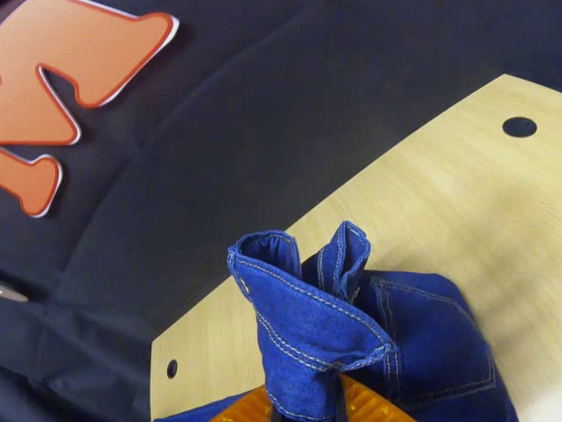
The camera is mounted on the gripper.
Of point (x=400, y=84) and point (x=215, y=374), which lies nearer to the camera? Point (x=400, y=84), by the look of it.
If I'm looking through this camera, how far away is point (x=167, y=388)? 22.1 inches, roughly.
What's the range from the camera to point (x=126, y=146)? That's 13.5 inches.
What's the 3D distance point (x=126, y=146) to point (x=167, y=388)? They're about 25.0 inches apart.
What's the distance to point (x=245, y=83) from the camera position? 13.2 inches from the camera.
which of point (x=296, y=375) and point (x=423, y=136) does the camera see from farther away Point (x=423, y=136) is the farther one.
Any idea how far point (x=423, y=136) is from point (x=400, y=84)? Around 4.7 inches, point to point.
